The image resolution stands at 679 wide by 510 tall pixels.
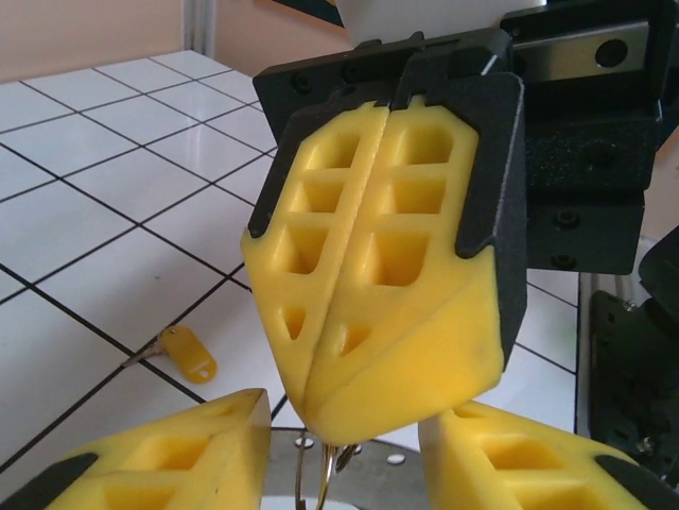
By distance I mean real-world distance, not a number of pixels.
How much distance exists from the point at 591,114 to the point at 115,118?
0.54m

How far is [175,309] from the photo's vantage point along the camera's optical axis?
318 mm

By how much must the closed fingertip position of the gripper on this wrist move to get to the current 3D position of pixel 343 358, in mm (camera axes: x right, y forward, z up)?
(-1, -27, 18)

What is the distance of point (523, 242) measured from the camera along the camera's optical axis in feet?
0.28

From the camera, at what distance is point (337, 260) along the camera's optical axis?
0.248 ft

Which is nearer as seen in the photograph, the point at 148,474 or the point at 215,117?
the point at 148,474

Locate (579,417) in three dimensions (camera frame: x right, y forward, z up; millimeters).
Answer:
(194, 333, -128)

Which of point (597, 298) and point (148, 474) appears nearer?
point (148, 474)

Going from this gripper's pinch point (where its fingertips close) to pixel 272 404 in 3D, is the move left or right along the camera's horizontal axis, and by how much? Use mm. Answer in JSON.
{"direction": "left", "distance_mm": 45}

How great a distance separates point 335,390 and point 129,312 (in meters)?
0.28

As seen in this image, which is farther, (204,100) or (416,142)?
(204,100)

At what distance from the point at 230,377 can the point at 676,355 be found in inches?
13.53

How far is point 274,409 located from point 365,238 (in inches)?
9.15

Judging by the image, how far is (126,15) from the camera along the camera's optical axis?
0.64 metres

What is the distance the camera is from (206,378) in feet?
0.92

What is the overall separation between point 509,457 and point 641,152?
7.5 centimetres

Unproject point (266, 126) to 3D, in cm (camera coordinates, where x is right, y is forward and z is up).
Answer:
(-9.8, 57.8, 18.0)

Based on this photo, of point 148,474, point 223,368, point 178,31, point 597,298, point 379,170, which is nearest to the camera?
point 148,474

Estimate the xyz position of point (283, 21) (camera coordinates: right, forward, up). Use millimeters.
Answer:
(-90, 699, 395)

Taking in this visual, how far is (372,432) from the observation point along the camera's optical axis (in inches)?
2.85

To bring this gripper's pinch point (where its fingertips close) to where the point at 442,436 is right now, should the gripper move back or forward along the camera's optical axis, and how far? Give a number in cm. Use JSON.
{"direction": "back", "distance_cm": 1.9}

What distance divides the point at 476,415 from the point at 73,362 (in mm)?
276

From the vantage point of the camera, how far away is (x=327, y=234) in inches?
3.19

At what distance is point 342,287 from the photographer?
0.07 m

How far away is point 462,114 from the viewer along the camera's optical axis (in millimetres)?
80

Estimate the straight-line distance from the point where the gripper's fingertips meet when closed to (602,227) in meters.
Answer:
0.08

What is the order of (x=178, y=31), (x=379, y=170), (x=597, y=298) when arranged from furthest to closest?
(x=178, y=31)
(x=597, y=298)
(x=379, y=170)
